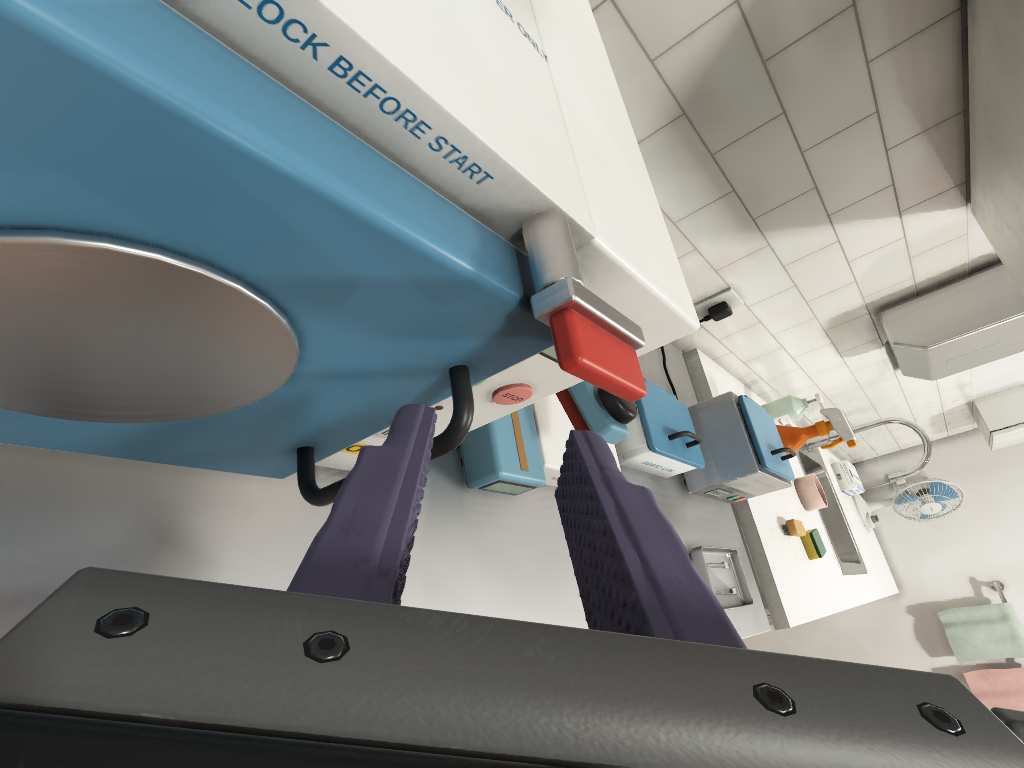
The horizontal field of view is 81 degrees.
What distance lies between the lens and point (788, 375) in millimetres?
1681

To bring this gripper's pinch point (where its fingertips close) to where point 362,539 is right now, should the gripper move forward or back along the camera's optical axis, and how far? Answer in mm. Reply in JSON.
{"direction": "back", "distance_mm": 82}

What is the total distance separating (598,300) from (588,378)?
31mm

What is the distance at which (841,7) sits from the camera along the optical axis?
25.70 inches

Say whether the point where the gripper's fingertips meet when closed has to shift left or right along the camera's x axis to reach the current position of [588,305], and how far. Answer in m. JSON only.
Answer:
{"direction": "right", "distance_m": 0.032}

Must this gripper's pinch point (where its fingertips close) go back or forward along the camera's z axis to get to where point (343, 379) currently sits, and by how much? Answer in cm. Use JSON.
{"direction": "forward", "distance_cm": 6.7}

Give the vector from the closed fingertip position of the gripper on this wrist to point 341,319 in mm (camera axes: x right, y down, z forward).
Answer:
(-56, -44, 25)

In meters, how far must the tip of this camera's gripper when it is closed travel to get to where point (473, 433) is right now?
0.386

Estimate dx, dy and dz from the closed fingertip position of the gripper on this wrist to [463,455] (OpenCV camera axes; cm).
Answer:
(-4.2, 4.7, 38.5)

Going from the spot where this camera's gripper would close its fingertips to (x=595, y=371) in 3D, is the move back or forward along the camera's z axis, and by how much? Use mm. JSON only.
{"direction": "forward", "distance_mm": 23}

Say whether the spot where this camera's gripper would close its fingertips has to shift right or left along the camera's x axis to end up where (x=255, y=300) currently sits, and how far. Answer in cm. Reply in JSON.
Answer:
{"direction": "left", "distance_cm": 7.5}

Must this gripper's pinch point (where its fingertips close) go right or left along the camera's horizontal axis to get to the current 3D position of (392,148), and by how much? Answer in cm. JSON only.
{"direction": "left", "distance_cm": 3.2}

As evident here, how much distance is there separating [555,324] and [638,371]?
0.050m

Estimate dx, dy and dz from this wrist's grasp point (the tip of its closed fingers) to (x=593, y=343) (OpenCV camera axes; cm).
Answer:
(3.3, -3.6, 2.6)

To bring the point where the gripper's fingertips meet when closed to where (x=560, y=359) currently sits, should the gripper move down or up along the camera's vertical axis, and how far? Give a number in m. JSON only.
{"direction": "up", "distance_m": 0.030}

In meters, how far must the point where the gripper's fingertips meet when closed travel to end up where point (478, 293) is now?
0.060

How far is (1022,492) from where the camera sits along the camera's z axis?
8.500 ft

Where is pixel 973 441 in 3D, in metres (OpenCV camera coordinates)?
(2.120, 0.264, 2.734)

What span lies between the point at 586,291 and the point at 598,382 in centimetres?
3.3

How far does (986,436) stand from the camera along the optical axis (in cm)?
237.9
